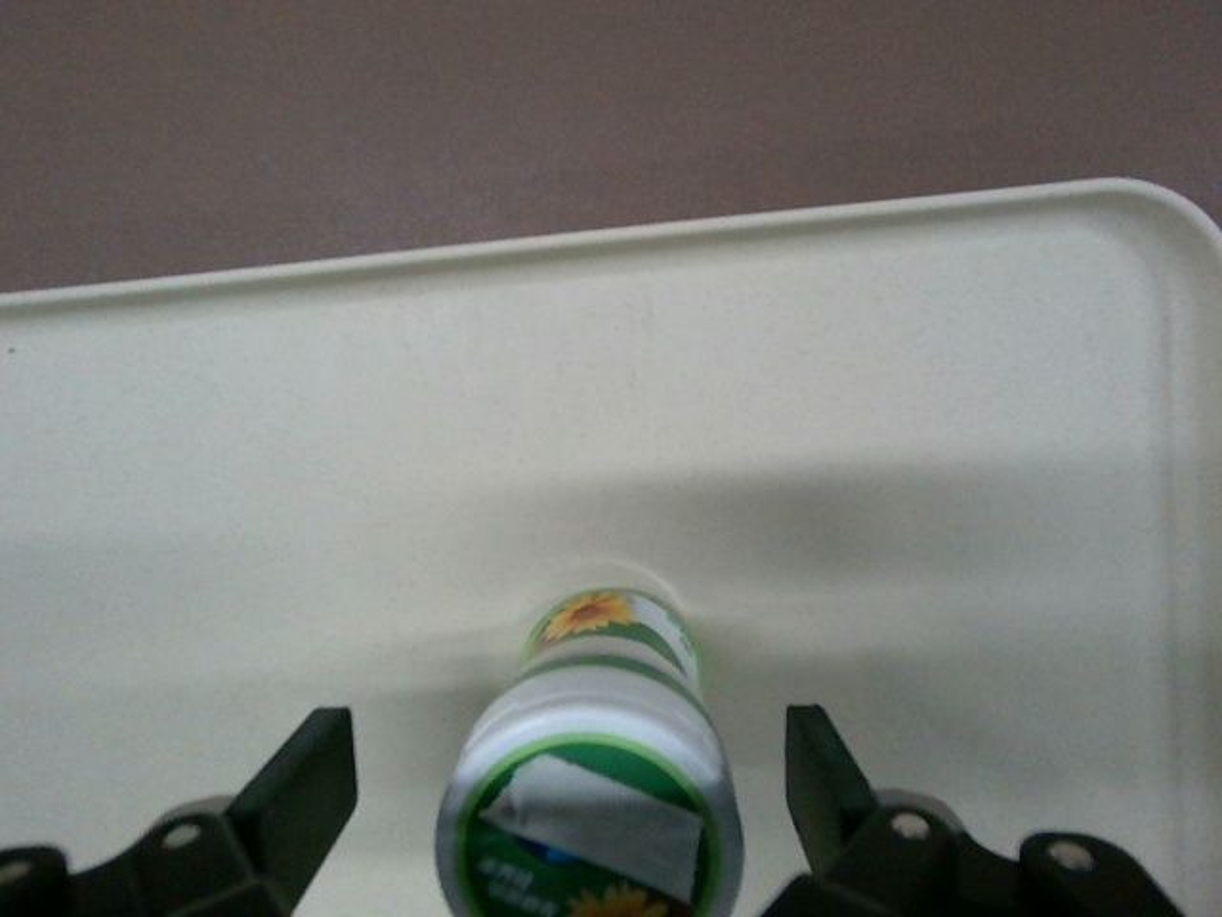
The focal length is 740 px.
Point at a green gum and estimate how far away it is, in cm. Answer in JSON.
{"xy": [594, 767], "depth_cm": 12.4}
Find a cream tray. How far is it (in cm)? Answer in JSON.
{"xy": [917, 383], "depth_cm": 20.0}
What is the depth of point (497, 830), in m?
0.13
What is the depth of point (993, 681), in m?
0.21
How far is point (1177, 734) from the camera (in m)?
0.20
